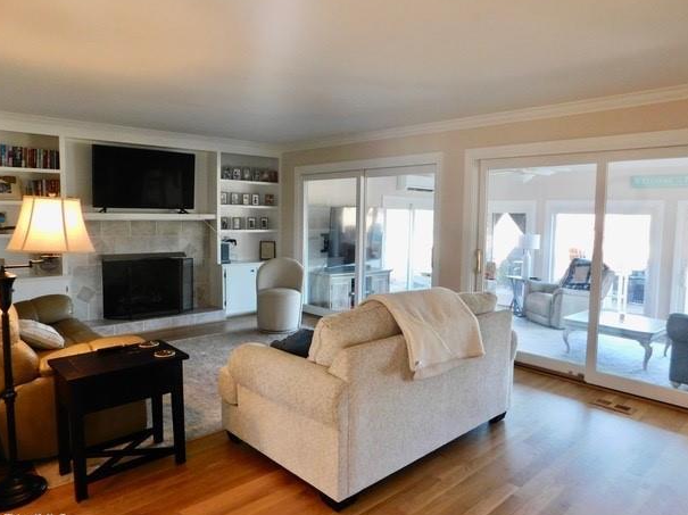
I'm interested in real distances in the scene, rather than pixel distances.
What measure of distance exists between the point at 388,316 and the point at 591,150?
2.64 metres

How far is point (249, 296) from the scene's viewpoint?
6.89 meters

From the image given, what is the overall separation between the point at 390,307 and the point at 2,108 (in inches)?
179

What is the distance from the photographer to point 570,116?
4.13m

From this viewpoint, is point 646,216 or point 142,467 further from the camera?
point 646,216

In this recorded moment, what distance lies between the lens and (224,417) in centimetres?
306

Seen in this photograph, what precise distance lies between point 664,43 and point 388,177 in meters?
3.42

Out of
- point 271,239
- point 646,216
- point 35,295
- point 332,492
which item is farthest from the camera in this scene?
point 271,239

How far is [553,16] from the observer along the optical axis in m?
2.34

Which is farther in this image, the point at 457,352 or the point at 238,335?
the point at 238,335

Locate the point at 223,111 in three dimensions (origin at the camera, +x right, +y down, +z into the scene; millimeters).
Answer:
(-1185, -1432, 4741)

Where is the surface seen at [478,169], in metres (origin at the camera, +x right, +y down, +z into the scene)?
(1.36, -0.89, 4.84)

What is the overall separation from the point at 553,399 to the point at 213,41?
3568 millimetres

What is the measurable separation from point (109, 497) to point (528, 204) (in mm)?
4117

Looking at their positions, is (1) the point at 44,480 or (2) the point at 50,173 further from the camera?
(2) the point at 50,173

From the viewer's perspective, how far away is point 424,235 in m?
5.53

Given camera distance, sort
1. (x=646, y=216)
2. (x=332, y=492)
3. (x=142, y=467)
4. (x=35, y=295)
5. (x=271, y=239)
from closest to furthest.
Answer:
1. (x=332, y=492)
2. (x=142, y=467)
3. (x=646, y=216)
4. (x=35, y=295)
5. (x=271, y=239)

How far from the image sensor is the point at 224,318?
6537 millimetres

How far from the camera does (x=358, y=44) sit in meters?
2.77

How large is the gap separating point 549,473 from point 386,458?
1003 millimetres

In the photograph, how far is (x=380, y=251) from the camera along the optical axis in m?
6.12

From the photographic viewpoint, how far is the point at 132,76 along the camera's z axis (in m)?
3.55

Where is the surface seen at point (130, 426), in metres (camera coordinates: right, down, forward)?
(-1.32, 1.05, 2.98)
